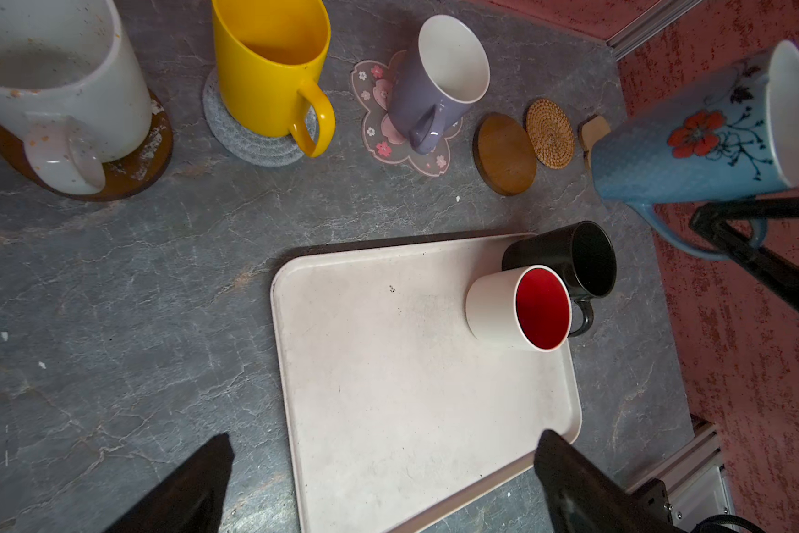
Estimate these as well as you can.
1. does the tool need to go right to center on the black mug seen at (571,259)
yes
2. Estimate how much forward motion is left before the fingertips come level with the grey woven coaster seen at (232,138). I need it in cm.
Still 25.0cm.
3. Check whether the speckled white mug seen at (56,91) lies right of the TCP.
no
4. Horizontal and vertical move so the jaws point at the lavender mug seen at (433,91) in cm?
4.8cm to the right and 10.0cm up.
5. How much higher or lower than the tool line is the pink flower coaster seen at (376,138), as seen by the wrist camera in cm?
Around 5.6cm up, I think.
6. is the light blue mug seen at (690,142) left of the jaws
no
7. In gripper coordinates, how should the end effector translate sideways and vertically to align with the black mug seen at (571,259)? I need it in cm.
Go 19.9cm to the right and 4.8cm down.
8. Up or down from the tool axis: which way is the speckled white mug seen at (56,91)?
It's up.
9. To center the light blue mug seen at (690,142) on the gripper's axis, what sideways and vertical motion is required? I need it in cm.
Shift 19.8cm to the right and 6.8cm up.
